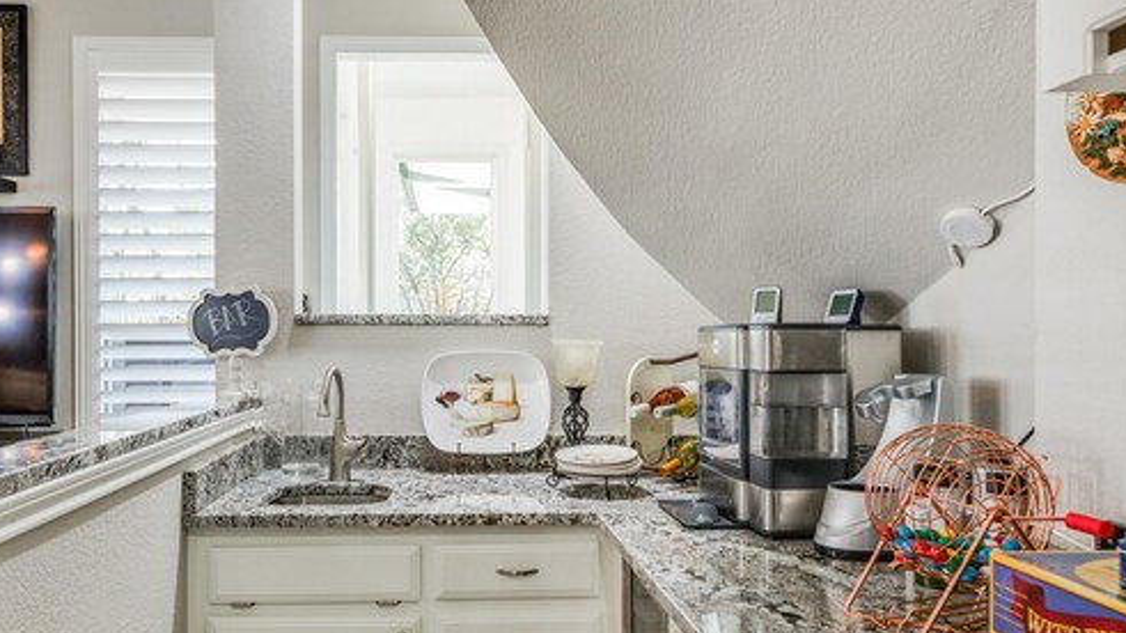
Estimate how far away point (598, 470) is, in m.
2.137
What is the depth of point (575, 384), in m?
2.404
